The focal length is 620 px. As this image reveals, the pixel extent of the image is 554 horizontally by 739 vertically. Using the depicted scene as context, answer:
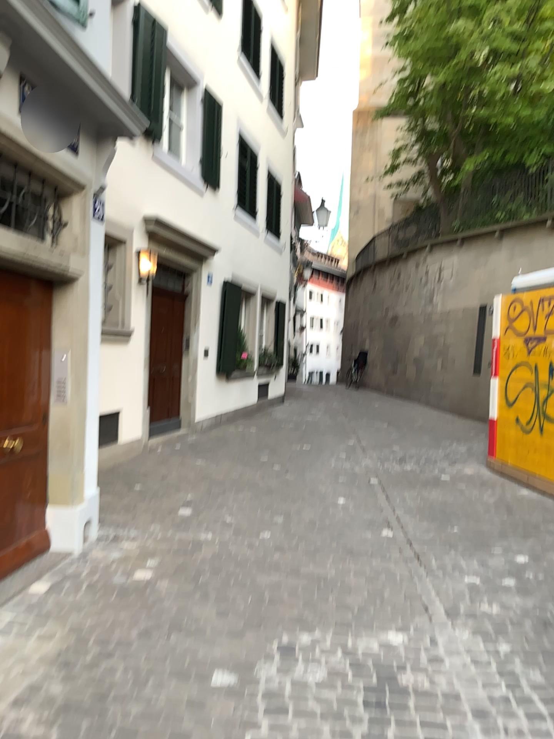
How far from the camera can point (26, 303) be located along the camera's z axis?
12.4ft

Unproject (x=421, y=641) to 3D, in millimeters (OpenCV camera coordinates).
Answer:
(747, 1428, 3221)

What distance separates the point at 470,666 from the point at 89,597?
2.07m

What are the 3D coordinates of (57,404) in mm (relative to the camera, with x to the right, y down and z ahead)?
(-1477, 247, 4133)

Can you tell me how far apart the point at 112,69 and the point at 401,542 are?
4.38 m

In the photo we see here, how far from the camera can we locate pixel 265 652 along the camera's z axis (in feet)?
9.88

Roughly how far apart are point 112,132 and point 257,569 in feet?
10.2

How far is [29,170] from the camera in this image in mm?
3621

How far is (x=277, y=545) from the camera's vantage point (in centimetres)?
456

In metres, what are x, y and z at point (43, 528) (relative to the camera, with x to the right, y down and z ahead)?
(-1.56, 1.07, 4.09)

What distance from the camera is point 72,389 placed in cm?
416

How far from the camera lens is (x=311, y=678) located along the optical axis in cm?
281

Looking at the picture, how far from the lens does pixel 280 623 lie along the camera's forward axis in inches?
131

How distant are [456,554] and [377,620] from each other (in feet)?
4.37

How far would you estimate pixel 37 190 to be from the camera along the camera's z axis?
372 centimetres

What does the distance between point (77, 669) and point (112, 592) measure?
84 centimetres

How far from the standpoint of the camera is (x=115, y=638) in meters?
3.06
